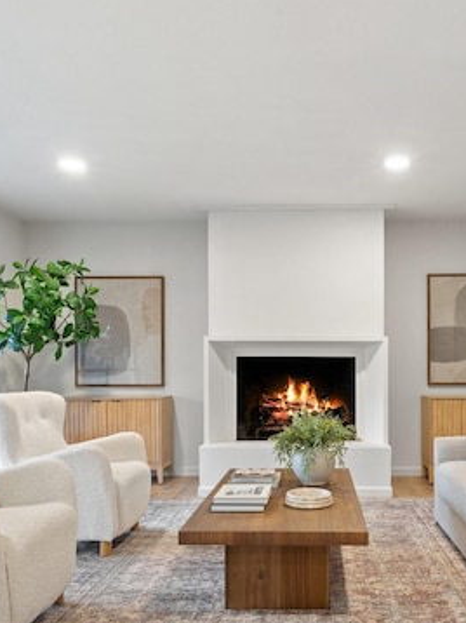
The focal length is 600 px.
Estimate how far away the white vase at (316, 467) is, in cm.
315.0
